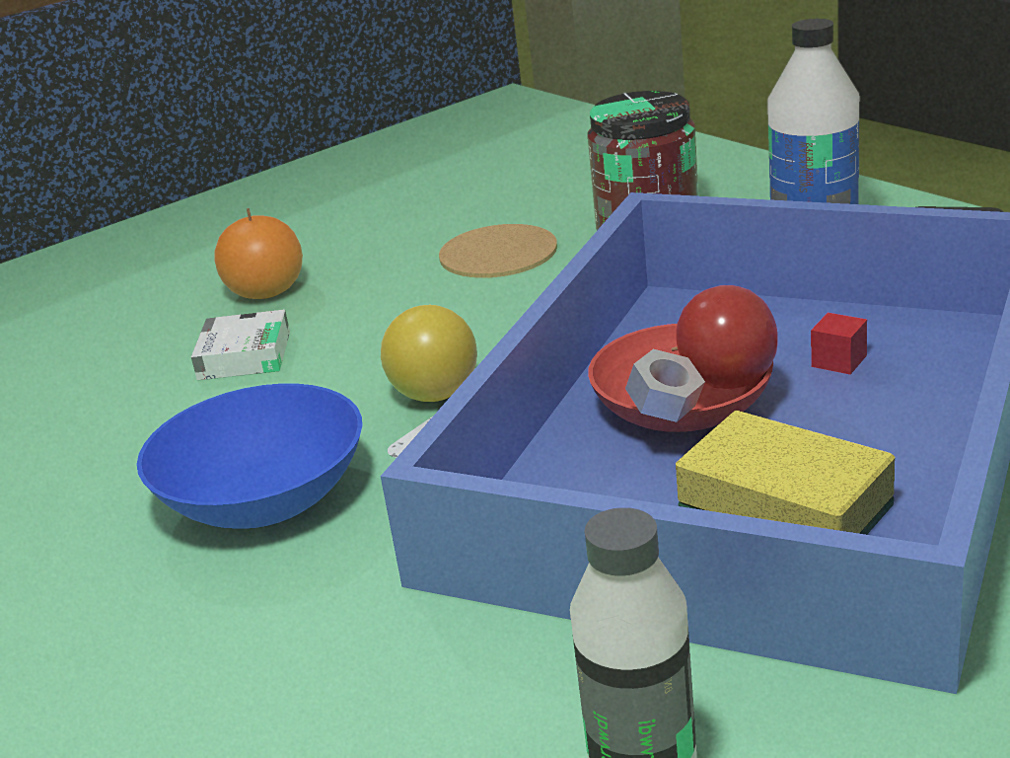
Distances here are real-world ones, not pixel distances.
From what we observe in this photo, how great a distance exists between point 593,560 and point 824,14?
3844 mm

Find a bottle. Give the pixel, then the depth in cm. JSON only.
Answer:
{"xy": [631, 644], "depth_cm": 56.2}

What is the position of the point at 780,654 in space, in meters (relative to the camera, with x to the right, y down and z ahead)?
(0.137, 0.137, 0.676)

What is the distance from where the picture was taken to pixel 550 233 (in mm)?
1171

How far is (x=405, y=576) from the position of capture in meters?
0.761

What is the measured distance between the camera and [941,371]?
2.938ft

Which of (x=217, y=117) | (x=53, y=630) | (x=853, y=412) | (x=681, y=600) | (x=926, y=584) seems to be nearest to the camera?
(x=681, y=600)

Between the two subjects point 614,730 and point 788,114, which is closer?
point 614,730

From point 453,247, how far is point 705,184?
24.5 cm

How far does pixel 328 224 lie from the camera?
4.136ft

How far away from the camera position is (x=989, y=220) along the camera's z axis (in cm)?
92.2

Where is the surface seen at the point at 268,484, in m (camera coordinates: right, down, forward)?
(-0.151, 0.067, 0.872)

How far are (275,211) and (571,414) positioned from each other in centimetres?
51.5

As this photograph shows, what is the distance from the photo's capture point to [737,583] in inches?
26.20

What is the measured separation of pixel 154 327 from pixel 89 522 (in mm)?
280

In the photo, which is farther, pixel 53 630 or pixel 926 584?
pixel 53 630

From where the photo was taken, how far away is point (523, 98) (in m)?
1.523

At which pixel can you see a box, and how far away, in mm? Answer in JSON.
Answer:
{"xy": [241, 344], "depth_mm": 1014}

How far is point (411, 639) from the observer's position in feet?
2.386
